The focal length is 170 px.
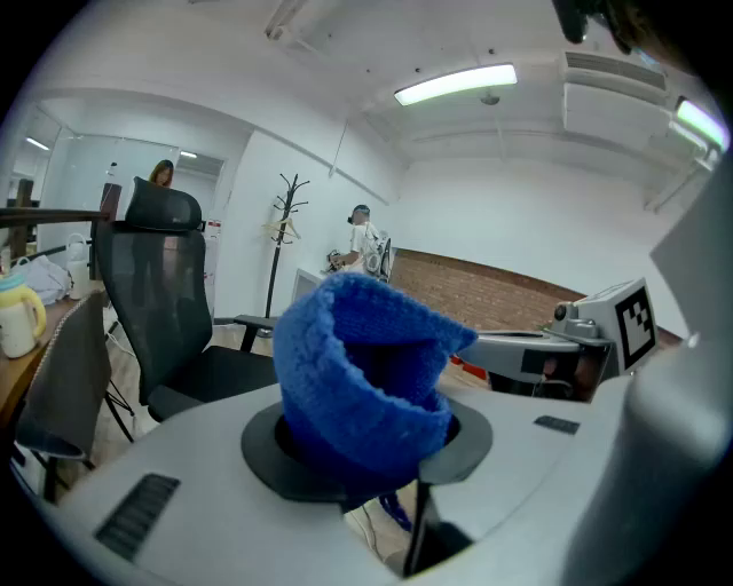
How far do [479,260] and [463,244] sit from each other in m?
0.333

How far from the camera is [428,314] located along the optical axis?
0.066 metres

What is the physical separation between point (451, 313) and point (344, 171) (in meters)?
2.536

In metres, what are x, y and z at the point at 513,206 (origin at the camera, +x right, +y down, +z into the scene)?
(2.085, -1.163, 1.820)

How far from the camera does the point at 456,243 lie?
235.3cm

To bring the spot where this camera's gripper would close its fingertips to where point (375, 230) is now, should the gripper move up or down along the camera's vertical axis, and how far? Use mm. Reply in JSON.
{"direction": "up", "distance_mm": 648}

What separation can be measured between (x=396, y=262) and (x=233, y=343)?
2.720 meters

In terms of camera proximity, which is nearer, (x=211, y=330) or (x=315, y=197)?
(x=211, y=330)

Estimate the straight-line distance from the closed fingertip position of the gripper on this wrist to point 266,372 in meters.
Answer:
0.771

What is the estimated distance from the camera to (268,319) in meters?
0.827

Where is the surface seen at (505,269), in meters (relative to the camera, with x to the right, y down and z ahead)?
(1.896, -0.273, 1.926)

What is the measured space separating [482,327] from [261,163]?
3379mm

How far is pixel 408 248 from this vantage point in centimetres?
283.4

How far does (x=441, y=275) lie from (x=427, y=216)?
3.248 feet

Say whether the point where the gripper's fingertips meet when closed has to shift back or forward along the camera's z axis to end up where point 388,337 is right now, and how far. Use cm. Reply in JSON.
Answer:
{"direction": "back", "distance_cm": 4.4}

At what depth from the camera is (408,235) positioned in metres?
2.836

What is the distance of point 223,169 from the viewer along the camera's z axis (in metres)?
2.302

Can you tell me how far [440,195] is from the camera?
2.491 m

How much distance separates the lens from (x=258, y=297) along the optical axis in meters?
1.835

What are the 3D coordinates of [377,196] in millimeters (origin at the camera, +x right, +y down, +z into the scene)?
(223, -1535, 2620)

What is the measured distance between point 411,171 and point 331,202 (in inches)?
72.17

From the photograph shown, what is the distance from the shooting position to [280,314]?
2.089 m

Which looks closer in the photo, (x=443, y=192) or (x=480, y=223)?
(x=480, y=223)

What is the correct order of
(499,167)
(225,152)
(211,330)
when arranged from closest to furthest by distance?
(211,330) → (499,167) → (225,152)

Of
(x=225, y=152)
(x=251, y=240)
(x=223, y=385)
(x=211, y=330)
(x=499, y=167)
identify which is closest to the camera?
(x=223, y=385)

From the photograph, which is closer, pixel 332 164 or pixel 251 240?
pixel 251 240

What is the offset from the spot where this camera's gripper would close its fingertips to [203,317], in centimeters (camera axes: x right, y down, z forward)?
(-73.7, 7.3, 50.5)
